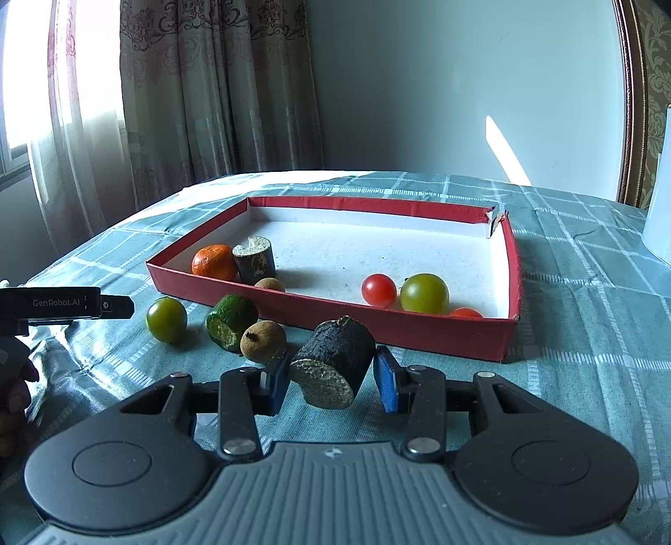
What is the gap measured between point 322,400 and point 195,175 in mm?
1013

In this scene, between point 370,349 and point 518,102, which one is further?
point 518,102

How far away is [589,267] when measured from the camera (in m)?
0.249

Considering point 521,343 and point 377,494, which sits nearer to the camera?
point 377,494

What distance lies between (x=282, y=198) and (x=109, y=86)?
0.790m

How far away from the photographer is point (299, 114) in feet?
4.058

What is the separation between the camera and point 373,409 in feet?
0.522

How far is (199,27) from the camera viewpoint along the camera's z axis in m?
0.680

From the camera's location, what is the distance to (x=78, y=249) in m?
0.447

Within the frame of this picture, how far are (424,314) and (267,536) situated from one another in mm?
153

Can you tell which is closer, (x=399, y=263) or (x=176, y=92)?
(x=399, y=263)

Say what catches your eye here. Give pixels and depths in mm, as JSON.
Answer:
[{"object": "glossy red cherry tomato", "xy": [378, 290], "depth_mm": 225}, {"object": "green cut chunk", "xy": [231, 321], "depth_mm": 201}, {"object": "larger green tomato", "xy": [425, 292], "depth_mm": 202}, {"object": "orange tangerine", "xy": [215, 261], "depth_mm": 261}, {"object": "smooth green tomato", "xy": [167, 320], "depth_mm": 209}]

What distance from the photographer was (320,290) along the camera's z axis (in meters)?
0.262

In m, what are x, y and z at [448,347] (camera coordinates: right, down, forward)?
(0.072, 0.042, 0.181)

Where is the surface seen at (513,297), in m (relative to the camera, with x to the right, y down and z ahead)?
(0.122, 0.012, 0.186)

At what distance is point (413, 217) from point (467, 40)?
922 millimetres

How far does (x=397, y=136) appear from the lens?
1106mm

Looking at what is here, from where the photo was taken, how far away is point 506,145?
866 millimetres
